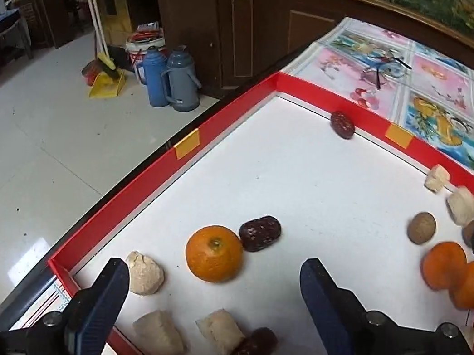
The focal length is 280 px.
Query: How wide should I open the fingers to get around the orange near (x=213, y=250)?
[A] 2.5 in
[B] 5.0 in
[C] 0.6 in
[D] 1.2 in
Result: D
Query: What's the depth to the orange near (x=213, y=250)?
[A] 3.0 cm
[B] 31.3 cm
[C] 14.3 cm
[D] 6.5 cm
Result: C
